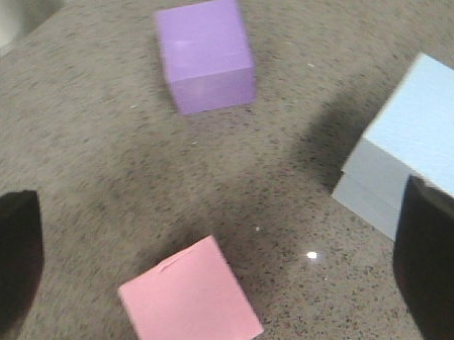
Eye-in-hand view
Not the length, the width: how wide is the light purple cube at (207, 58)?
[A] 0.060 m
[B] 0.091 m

A

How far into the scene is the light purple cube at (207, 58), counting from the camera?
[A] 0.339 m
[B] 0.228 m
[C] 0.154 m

A

